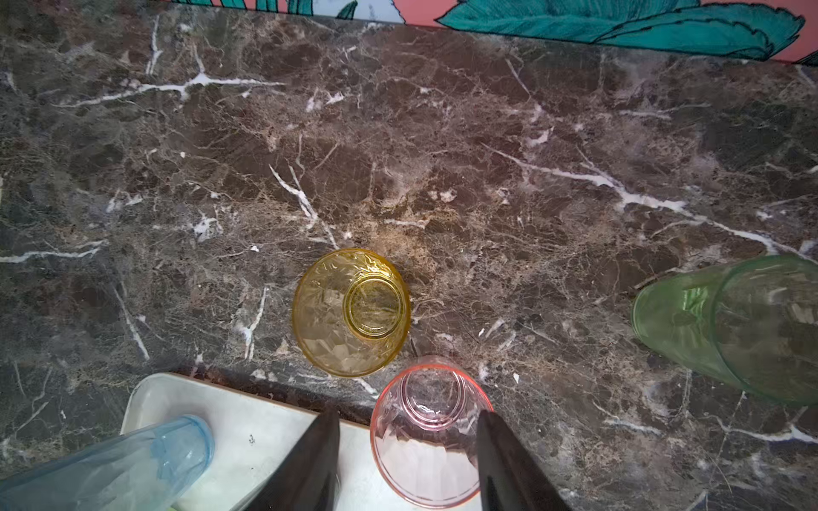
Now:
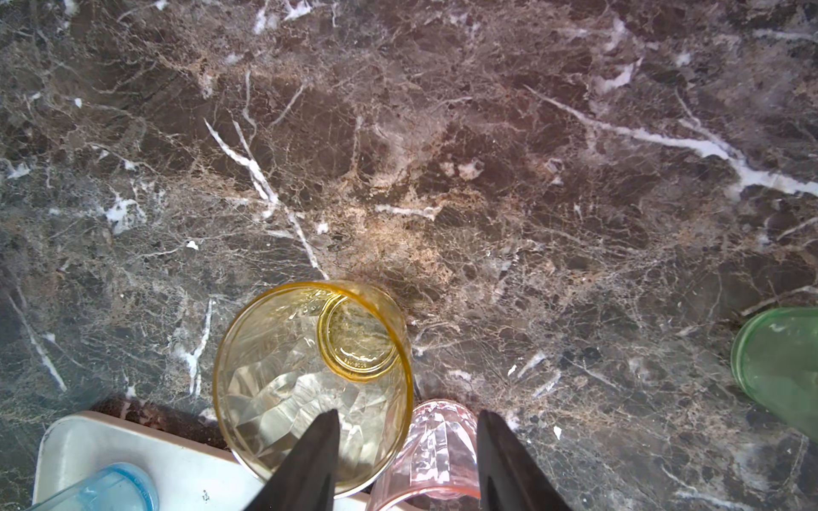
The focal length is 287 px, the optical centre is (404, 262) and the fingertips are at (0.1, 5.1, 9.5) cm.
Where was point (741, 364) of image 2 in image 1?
[639, 322]
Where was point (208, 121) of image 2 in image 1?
[272, 166]
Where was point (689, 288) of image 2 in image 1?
[598, 271]
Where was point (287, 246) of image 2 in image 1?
[322, 248]
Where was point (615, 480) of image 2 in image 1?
[560, 414]
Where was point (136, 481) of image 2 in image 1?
[199, 425]
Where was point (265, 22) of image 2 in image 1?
[313, 105]
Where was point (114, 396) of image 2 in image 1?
[185, 362]
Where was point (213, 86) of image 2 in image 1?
[276, 144]
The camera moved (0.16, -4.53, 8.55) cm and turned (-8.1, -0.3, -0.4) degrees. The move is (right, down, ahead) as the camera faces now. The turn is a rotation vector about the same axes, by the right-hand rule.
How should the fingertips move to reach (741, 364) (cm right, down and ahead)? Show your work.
In image 1: (639, 322)
Lens distortion: small
Without the rotation = (639, 322) rotated by (8.1, 0.3, 0.4) degrees = (637, 282)
Shift in x = 637 - 741 = -104 px
Pixels from centre = 637 - 404 = 233 px
Depth = (focal length * move right - pixels from centre * move ahead) / shift = (287 * 0.16 - 233 * 8.55) / (-104) = (45.92 - 1992.15) / (-104) = -1946.23 / (-104) = 18.7 cm
Right of the camera ≈ 22.0 cm
Down from the camera ≈ 6.2 cm
Offset = (right, down, depth) - fingertips = (22.0, 6.2, 18.7) - (0.1, 5.1, 9.5) = (21.9, 1.1, 9.2) cm
If I closed now, would that point be between the fingertips? no
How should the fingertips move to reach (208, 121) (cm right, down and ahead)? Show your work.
In image 1: (272, 166)
Lens distortion: small
Without the rotation = (272, 166) rotated by (8.1, 0.3, 0.4) degrees = (267, 118)
Shift in x = 267 - 208 = 59 px
Pixels from centre = 267 - 404 = -137 px
Depth = (focal length * move right - pixels from centre * move ahead) / shift = (287 * 0.16 - (-137) * 8.55) / 59 = (45.92 - (-1171.35)) / 59 = 1217.27 / 59 = 20.6 cm
Right of the camera ≈ -14.1 cm
Down from the camera ≈ -9.5 cm
Offset = (right, down, depth) - fingertips = (-14.1, -9.5, 20.6) - (0.1, 5.1, 9.5) = (-14.2, -14.6, 11.1) cm
If I closed now, would that point be between the fingertips? no
